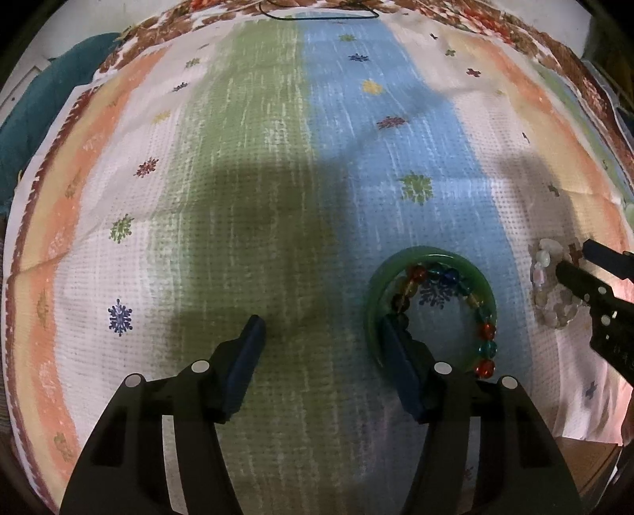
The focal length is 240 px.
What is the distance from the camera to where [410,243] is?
0.396 feet

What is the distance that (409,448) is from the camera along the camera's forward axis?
0.088 metres

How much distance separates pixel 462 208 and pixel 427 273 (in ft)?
0.161

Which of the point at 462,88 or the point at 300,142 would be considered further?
the point at 462,88

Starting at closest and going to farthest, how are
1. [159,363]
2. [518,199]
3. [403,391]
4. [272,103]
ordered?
[403,391], [159,363], [518,199], [272,103]

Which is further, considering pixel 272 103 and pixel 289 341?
pixel 272 103

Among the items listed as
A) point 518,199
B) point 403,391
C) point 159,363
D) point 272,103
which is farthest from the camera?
point 272,103

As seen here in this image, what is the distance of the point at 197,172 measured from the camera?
5.39 inches

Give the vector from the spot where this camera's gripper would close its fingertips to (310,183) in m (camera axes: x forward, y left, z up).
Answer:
(0.002, 0.006, 0.079)

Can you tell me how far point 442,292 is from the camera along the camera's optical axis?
0.375ft

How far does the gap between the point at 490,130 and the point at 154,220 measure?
0.841 ft

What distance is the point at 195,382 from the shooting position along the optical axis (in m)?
0.064

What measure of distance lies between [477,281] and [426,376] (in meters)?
0.066

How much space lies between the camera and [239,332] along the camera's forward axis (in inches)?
4.24

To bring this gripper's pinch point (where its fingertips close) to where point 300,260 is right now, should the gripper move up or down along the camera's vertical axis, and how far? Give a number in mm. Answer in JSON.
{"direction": "up", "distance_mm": 35}

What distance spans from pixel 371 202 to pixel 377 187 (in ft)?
0.034

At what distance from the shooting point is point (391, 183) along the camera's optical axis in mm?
130

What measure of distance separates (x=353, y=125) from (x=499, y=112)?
6.01 inches

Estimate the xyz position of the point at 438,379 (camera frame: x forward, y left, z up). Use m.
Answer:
(0.066, -0.038, -0.039)

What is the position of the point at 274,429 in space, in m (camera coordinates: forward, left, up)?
(0.092, 0.022, -0.078)

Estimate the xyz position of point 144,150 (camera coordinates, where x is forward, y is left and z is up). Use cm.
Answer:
(14.7, 14.6, 9.1)

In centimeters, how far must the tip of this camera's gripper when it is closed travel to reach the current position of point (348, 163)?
9.4

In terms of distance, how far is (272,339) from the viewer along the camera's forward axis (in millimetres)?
107

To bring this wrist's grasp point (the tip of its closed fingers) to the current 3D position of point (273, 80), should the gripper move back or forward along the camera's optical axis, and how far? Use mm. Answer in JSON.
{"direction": "forward", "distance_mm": 36}

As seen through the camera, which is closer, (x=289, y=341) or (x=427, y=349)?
(x=427, y=349)

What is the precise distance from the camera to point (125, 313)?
10.7cm

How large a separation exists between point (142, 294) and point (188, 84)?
0.214 meters
